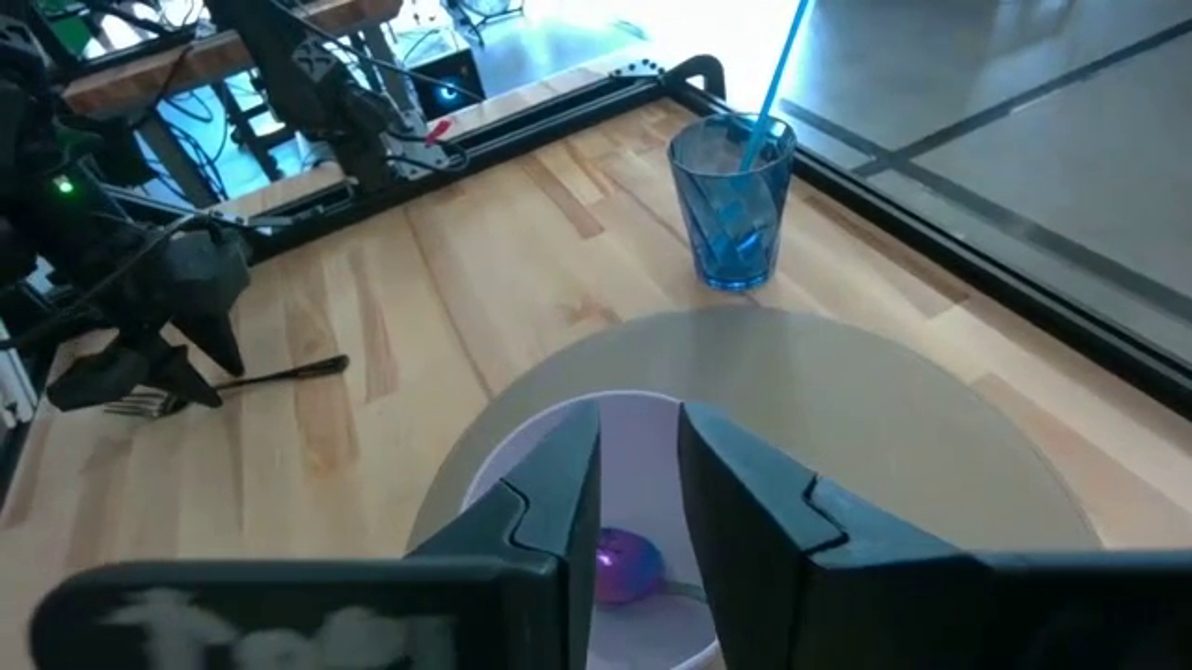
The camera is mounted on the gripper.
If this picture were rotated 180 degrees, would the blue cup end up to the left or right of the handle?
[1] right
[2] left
2
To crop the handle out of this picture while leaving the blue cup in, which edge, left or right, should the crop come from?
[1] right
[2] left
2
